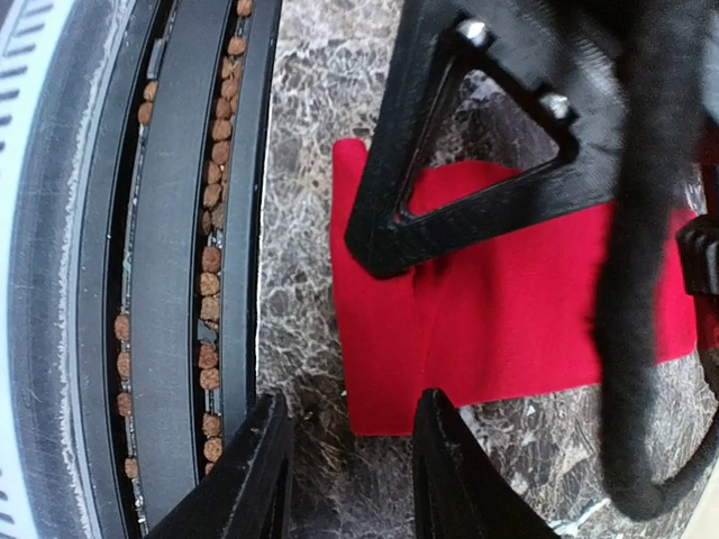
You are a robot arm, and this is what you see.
**Question:** Not the pixel distance, the real one: how far is point x=298, y=46 from point x=600, y=481? Say it as you would aloud.
**Answer:** nine inches

**Question:** Not the pixel distance, the real one: how far is point x=557, y=458 from point x=362, y=449? Say it as you would aloud.
**Answer:** three inches

**Question:** Not the pixel distance, the real one: how far is point x=179, y=273 from point x=42, y=249? Say it as you would aloud.
**Answer:** two inches

**Question:** i need the depth for point x=600, y=481
Say it as you would aloud.
**Answer:** five inches

**Question:** Which has the larger distance to the camera, point x=407, y=218 or point x=557, y=458?
**Answer:** point x=557, y=458

**Question:** Point x=179, y=273 is how far from the camera? Say it as you would aloud.
**Answer:** four inches

**Question:** Which is closer to the camera if you compare point x=298, y=46 and point x=42, y=249?
**Answer:** point x=42, y=249

